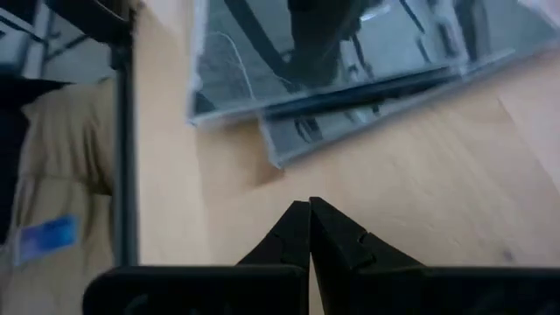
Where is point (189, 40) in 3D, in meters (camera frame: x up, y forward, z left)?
(0.080, 0.191, 0.063)

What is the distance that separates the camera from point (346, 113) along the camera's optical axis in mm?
132

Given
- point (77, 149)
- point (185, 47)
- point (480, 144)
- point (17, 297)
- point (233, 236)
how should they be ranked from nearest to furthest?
point (480, 144) → point (233, 236) → point (185, 47) → point (17, 297) → point (77, 149)

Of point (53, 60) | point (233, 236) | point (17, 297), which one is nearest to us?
point (233, 236)

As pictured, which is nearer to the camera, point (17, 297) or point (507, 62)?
point (507, 62)

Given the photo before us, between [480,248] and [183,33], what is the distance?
20.6 centimetres

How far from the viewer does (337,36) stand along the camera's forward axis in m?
0.142

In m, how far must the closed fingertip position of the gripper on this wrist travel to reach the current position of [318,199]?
0.008

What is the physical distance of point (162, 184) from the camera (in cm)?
16.2

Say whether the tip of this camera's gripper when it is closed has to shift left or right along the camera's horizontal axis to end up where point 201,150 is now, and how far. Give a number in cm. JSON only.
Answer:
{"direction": "left", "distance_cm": 5.6}

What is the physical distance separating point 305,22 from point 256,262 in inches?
5.22

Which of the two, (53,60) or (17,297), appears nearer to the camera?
(17,297)

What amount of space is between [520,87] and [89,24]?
0.256 meters

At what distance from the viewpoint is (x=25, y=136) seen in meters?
0.568

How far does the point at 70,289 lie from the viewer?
44.2 centimetres

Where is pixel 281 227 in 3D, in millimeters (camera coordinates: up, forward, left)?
(-19, 79, 0)

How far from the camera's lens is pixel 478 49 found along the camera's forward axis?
11.9 cm

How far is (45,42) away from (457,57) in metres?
2.710

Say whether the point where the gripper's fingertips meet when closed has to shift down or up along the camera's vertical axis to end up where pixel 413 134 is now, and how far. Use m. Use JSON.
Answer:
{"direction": "up", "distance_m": 0.029}

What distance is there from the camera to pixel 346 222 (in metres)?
0.082

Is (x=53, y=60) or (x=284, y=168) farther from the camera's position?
(x=53, y=60)

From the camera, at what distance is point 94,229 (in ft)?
1.608

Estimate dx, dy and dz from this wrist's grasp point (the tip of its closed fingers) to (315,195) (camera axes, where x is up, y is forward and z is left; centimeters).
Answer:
(0.2, 2.0, -0.4)

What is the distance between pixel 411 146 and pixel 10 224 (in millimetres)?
644

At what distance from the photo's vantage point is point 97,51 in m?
1.739

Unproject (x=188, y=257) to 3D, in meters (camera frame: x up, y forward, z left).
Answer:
(-0.049, 0.142, 0.047)
